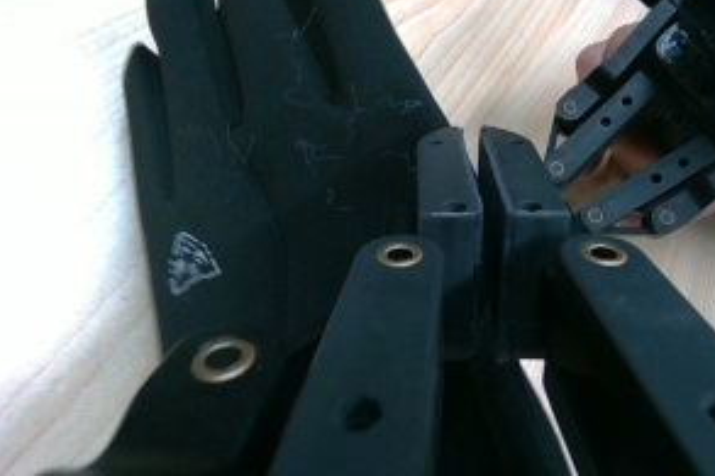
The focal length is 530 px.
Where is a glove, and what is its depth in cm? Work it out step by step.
Pixel: (284, 111)
Edges: (132, 151), (439, 111)
Size in the image = sqrt((439 - 132)^2 + (151 - 111)^2) = 310 px
Real size: about 9.7 cm
Distance from the camera = focal length * real size / size in the image = 530 * 9.7 / 310 = 16.6 cm
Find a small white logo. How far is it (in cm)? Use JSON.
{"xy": [191, 262], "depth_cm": 14.6}
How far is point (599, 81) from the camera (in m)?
0.184
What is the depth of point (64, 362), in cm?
13.1
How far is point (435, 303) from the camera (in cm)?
6.6
